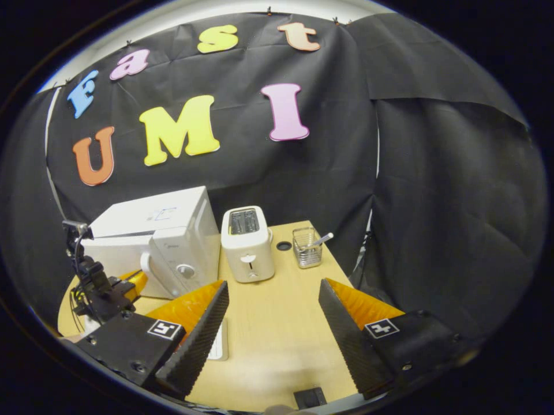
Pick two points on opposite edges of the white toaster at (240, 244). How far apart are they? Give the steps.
Physical span ~ 12.1 cm
Edge pixels: (221, 246), (270, 242)
Span in pixels = sqrt((270 - 221)**2 + (246 - 242)**2) = 49 px
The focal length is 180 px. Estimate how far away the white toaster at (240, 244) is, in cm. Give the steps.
Distance = focal length * physical span / span in pixels = 180 * 12.1 / 49 = 44.4 cm
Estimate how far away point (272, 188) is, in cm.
80.4
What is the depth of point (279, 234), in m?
0.714
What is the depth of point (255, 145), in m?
0.723
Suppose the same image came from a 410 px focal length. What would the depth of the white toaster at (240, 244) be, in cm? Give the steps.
Distance = focal length * physical span / span in pixels = 410 * 12.1 / 49 = 101.2 cm
